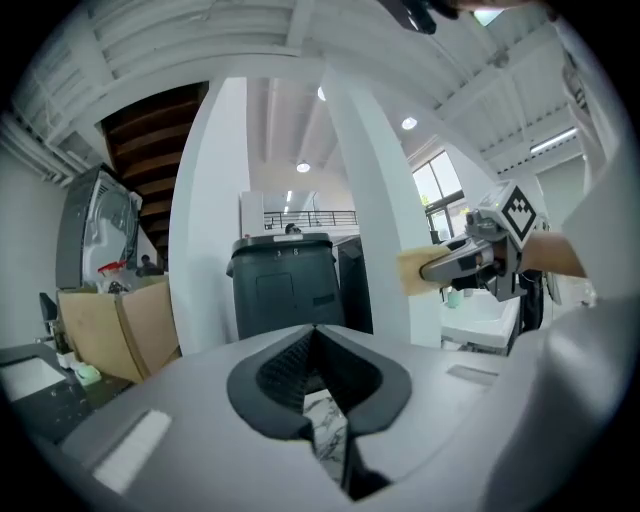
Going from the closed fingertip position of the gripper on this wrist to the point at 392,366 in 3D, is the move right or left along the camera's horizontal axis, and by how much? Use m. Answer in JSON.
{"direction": "right", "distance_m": 0.025}

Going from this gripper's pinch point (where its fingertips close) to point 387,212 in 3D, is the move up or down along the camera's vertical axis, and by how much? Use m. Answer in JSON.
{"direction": "up", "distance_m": 0.214}

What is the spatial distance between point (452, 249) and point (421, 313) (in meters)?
0.396

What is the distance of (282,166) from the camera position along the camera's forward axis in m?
5.306

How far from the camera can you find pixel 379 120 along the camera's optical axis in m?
0.605

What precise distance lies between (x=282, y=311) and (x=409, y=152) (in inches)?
274.66

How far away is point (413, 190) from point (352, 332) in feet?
2.316

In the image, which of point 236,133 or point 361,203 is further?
point 236,133

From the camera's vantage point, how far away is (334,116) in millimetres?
798

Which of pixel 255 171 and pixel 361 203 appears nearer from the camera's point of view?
pixel 361 203

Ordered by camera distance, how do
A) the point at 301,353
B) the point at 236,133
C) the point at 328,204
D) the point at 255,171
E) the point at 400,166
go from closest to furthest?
the point at 301,353, the point at 400,166, the point at 236,133, the point at 255,171, the point at 328,204

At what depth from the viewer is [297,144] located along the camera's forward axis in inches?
180.92

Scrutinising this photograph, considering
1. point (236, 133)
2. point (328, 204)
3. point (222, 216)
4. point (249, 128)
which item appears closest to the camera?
point (222, 216)

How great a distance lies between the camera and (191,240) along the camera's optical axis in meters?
0.533

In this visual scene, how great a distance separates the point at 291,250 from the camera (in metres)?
0.703

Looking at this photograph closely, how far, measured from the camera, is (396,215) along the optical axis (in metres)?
0.507

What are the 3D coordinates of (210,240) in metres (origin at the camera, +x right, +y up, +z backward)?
(-0.592, 0.077, -0.747)

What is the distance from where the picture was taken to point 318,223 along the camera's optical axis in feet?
21.305

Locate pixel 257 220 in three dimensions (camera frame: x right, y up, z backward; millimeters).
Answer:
(-708, 408, -1736)

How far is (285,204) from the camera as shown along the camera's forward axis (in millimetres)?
5924

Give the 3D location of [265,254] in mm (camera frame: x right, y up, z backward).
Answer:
(-229, -1, -663)

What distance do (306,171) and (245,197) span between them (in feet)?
15.297

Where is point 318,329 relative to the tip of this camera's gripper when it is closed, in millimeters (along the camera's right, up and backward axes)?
(-6, 2, 13)

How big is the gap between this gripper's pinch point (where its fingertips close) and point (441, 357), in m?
0.078

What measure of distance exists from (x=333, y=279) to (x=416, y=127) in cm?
646.1

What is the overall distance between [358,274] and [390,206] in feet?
1.903

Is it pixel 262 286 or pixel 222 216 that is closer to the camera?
pixel 262 286
